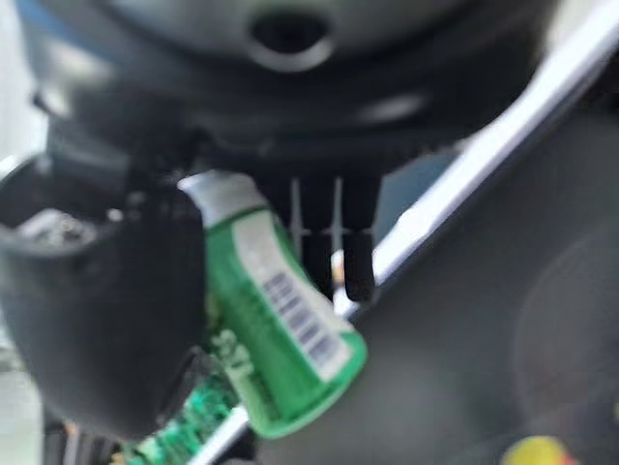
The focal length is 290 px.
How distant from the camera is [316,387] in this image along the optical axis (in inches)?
3.22

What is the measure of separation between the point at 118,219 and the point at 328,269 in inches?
3.01

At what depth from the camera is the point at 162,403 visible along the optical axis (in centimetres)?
7.8

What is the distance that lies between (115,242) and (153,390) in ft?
0.136

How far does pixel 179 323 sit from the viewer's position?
7.5 cm

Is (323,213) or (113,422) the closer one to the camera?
(113,422)

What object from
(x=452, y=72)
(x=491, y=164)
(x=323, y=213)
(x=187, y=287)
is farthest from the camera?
(x=491, y=164)

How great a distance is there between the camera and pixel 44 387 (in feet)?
0.223

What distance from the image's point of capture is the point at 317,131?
6.2 centimetres

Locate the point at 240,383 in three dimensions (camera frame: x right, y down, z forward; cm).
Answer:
(-2.0, 4.1, 8.5)

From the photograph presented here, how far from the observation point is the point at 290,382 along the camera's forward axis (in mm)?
83

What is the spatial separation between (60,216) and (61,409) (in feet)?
0.156

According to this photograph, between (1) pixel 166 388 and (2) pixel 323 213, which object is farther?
(2) pixel 323 213

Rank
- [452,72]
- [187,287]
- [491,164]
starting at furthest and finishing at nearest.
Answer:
[491,164] → [187,287] → [452,72]

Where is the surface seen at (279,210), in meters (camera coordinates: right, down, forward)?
(-0.011, -0.012, 0.109)

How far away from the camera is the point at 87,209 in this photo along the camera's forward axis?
6.3 centimetres

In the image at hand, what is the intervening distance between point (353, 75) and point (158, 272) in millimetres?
59

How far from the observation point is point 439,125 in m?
0.063

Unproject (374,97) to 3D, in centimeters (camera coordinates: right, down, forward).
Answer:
(1.3, -2.9, 5.8)

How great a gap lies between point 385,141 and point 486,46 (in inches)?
0.93

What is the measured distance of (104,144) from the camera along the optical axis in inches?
2.37

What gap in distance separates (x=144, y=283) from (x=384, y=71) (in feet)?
0.218

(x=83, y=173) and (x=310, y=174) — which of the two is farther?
(x=310, y=174)
